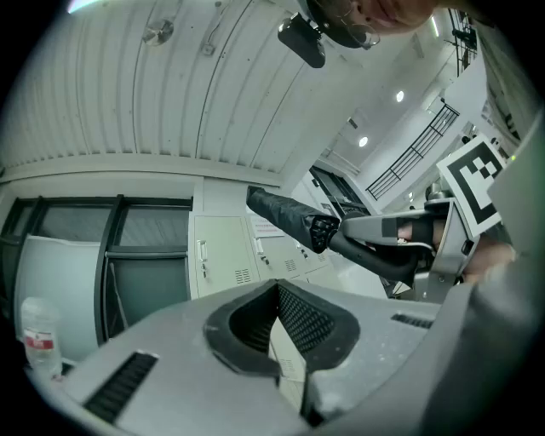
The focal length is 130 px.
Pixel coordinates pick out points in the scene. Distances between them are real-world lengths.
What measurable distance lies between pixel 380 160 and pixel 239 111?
20.635 ft

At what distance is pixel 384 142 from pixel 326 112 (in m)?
5.705

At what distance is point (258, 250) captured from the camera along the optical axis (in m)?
0.683

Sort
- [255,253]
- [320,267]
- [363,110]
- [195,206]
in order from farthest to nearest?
[363,110] > [195,206] > [320,267] > [255,253]

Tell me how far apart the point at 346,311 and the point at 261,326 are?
63 mm

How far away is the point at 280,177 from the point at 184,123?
1.444 meters

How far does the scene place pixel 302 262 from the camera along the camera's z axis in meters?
0.768

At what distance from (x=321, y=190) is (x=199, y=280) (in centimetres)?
268.8

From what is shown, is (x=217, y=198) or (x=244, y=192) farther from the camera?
(x=244, y=192)

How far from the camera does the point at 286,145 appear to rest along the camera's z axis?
1.607 metres

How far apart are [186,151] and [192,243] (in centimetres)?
128.4

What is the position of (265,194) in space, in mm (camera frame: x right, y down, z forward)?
(-19, -53, 306)

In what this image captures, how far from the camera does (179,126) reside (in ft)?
3.226

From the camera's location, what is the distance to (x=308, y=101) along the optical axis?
1161mm

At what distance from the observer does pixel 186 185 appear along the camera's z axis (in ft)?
4.226

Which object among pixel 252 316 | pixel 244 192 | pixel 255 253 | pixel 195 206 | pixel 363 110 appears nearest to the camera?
pixel 252 316

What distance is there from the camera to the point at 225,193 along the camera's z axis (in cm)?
143.1

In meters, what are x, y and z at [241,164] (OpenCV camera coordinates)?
(-0.433, -0.706, 1.652)

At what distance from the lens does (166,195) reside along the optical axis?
127.3 centimetres

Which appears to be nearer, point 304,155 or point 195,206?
point 195,206

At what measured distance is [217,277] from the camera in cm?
51.6

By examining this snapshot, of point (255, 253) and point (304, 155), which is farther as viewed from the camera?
point (304, 155)

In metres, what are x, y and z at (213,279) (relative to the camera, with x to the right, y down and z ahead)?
(-0.262, 0.277, 0.500)
